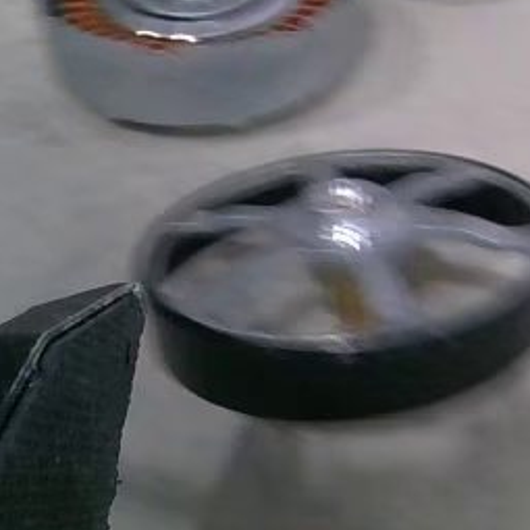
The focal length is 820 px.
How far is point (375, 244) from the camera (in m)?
0.15
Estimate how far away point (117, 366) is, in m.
0.09
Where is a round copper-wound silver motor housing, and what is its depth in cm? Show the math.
Pixel: (194, 13)
Edge pixels: (42, 15), (362, 15)
Size in the image = 362 - 42 = 320 px
True size ≈ 9.2 cm
Depth = focal length * true size / size in the image = 820 * 9.2 / 320 = 23.6 cm
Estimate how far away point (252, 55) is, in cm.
21.5
